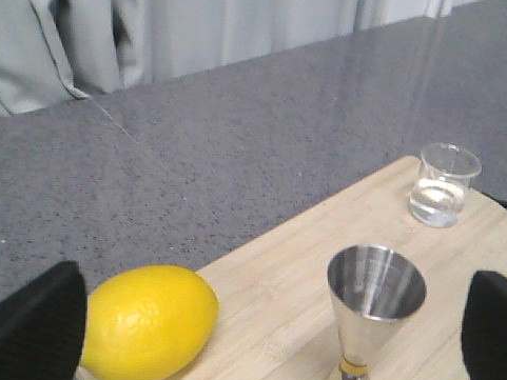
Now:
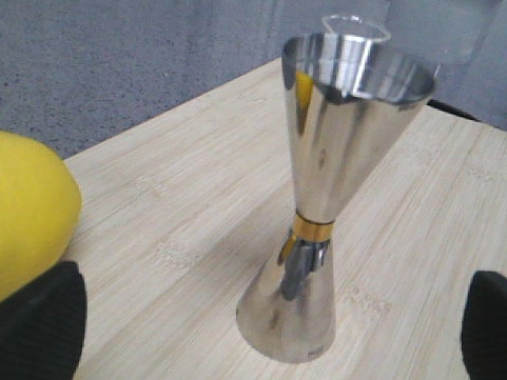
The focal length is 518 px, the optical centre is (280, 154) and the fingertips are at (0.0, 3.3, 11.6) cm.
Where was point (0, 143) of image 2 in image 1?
[170, 281]
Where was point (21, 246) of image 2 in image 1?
[180, 345]
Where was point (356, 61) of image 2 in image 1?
[376, 282]
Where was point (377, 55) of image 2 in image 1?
[391, 275]
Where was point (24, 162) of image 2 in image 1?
[186, 295]
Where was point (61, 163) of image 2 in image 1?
[207, 286]
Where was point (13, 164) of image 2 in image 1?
[176, 297]
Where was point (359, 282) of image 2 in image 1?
out of view
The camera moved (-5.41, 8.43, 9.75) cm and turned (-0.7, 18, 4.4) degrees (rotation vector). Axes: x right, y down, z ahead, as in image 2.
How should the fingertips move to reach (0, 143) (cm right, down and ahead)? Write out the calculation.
In image 1: (170, 281)
Lens distortion: small
Corrected for the turn = (170, 281) rotated by (0.7, -18, -4.4) degrees = (-6, 306)
Parallax in y = 306 - 143 = 163 px
Pixels from centre = 306 - 154 = 152 px
Depth = (focal length × move down - pixels from centre × move ahead) / parallax = (518 × 8.43 - 152 × 9.75) / 163 = (4366.74 - 1482) / 163 = 2884.74 / 163 = 17.7 cm
Right of the camera ≈ -9.4 cm
Down from the camera ≈ -0.4 cm
From the fingertips = (right, down, depth) - fingertips = (-9.4, -0.4, 17.7) - (0.0, 3.3, 11.6) = (-9.4, -3.7, 6.1) cm
Between the fingers? no
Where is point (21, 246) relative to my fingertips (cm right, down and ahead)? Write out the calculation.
In image 1: (180, 345)
Lens distortion: small
Corrected for the turn = (180, 345) rotated by (0.7, -18, -4.4) degrees = (12, 374)
Parallax in y = 374 - 246 = 128 px
Pixels from centre = 374 - 154 = 220 px
Depth = (focal length × move down - pixels from centre × move ahead) / parallax = (518 × 8.43 - 220 × 9.75) / 128 = (4366.74 - 2145) / 128 = 2221.74 / 128 = 17.4 cm
Right of the camera = (x - centre x) × depth / focal length = (21 - 280) × 17.4 / 518 = -8.7 cm
Down from the camera = (y - centre y) × depth / focal length = (246 - 154) × 17.4 / 518 = 3.1 cm
From the fingertips = (right, down, depth) - fingertips = (-8.7, 3.1, 17.4) - (0.0, 3.3, 11.6) = (-8.7, -0.2, 5.8) cm
Between the fingers? no
